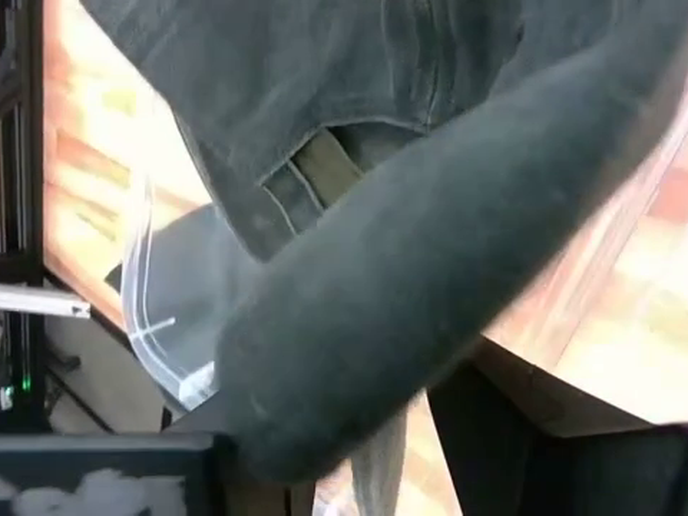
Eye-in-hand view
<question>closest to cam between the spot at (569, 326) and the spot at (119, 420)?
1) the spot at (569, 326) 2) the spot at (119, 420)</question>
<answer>1</answer>
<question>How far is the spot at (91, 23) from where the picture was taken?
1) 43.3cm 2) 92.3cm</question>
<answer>1</answer>
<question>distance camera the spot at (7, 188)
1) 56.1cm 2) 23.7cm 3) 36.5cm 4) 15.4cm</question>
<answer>1</answer>
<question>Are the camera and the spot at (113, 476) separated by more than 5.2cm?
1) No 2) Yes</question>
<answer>1</answer>
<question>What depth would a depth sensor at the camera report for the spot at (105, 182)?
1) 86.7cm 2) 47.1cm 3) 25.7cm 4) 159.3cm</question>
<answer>2</answer>
